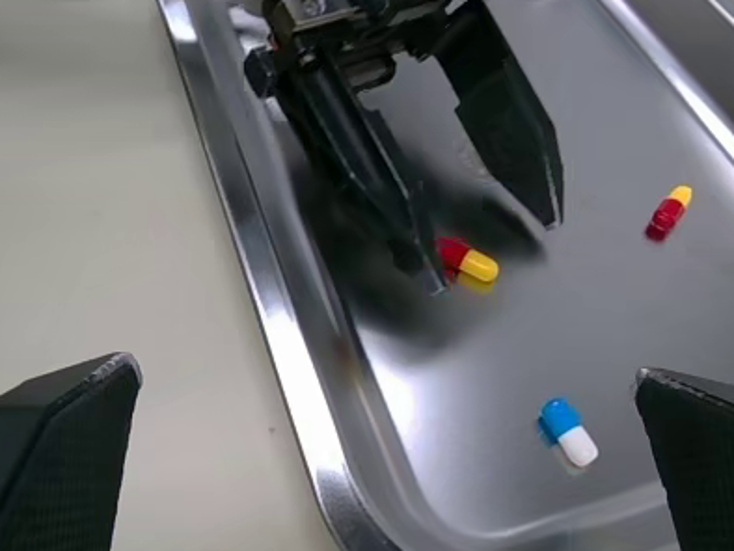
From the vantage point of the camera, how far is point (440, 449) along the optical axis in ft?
0.65

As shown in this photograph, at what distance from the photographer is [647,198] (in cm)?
25.8

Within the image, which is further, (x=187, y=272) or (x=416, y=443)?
(x=187, y=272)

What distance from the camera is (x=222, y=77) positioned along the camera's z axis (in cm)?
27.3

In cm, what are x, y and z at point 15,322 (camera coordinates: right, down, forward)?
(-10.9, 1.5, 22.0)

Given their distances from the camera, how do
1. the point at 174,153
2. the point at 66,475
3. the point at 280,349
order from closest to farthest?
the point at 66,475 < the point at 280,349 < the point at 174,153

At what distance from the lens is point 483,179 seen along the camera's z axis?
260 mm

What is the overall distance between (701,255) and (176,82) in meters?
0.20

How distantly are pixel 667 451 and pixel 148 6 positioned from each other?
28.9 cm

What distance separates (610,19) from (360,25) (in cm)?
15.2

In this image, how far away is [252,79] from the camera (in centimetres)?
23.0

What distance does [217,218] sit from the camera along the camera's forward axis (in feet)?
0.81

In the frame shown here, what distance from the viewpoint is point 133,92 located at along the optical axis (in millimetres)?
282

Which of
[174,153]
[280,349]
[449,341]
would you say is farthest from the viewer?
[174,153]

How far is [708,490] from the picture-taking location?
0.09m

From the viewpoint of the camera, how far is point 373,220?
21.5 cm

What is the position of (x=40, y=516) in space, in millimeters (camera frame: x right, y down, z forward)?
(-31, 23, 65)

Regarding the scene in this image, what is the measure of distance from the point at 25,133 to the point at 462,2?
0.16 metres

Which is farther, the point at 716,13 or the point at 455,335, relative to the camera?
the point at 716,13

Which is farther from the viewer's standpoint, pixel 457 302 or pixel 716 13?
pixel 716 13

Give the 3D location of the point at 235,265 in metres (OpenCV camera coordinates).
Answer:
(-0.043, -0.003, 0.236)

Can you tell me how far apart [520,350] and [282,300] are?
0.243 ft

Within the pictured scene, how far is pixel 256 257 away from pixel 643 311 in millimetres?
121
